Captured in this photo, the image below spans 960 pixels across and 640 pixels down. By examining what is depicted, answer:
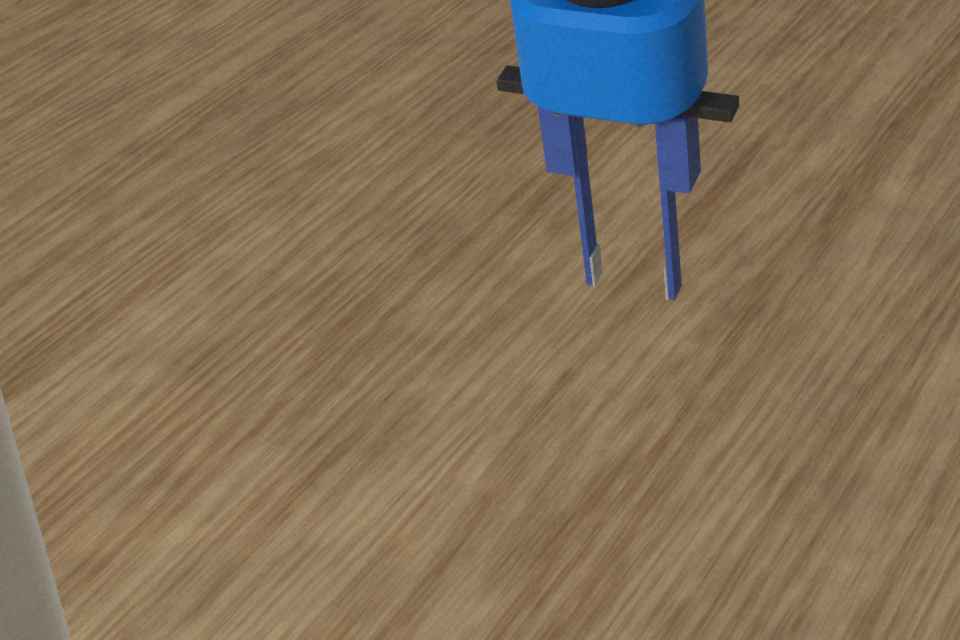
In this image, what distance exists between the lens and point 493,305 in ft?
3.575

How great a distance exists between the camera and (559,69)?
683mm

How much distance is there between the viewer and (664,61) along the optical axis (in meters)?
0.668

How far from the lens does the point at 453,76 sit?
4.539 ft

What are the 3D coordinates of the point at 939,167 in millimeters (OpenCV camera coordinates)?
(317, -105, 1206)

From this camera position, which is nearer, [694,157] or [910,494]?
[694,157]

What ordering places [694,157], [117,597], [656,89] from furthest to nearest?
[117,597]
[694,157]
[656,89]

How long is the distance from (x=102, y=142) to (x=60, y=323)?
10.16 inches

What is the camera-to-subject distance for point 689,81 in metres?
0.681

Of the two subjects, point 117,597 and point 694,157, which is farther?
point 117,597

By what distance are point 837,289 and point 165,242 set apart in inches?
17.61

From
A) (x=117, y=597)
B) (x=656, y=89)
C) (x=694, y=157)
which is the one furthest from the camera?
(x=117, y=597)

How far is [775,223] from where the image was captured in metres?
1.154

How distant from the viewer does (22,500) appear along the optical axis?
279mm

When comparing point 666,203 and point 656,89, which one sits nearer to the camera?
point 656,89

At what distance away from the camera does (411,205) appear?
120.7cm

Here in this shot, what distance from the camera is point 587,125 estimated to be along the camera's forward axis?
4.248ft

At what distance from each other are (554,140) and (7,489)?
0.490m

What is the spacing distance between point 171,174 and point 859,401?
546 mm

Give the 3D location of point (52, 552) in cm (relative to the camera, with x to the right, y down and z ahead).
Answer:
(-22.3, 12.1, 91.1)

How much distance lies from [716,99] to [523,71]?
0.078 m

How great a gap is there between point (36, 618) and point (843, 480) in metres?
0.694

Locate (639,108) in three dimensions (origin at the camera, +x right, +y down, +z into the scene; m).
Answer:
(0.062, -0.082, 0.682)
